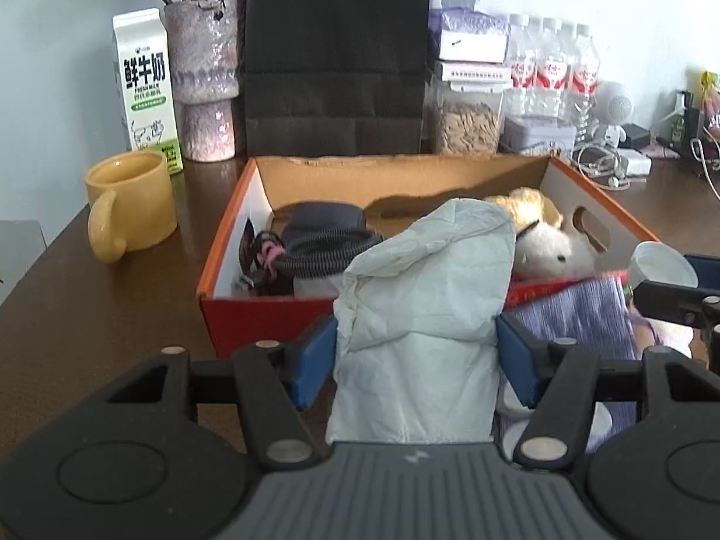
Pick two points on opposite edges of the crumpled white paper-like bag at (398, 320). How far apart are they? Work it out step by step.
True size ≈ 5.4 cm
Opposite edges: (335, 317), (494, 326)
Apparent size = √((494 − 335)² + (326 − 317)²) = 159 px
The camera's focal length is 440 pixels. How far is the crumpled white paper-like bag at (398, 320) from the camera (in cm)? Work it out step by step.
Distance from the camera = focal length × true size / apparent size = 440 × 5.4 / 159 = 14.9 cm
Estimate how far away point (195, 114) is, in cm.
56.9
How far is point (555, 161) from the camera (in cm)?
47.0
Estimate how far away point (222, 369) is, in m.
0.092
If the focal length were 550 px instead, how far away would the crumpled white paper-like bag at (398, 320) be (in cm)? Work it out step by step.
Distance from the camera = focal length × true size / apparent size = 550 × 5.4 / 159 = 18.7 cm
